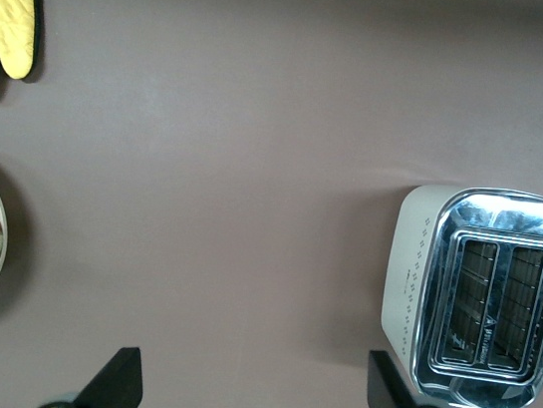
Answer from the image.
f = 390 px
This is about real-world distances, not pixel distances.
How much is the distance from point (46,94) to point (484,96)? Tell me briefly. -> That's roughly 66cm.
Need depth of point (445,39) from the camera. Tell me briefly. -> Somewhere near 56cm.
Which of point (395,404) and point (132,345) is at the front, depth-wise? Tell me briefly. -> That's point (395,404).
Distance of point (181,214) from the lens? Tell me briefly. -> Roughly 60cm from the viewpoint.
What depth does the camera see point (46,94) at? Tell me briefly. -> Roughly 60cm from the viewpoint.
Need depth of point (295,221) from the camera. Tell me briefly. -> It's about 59cm away.
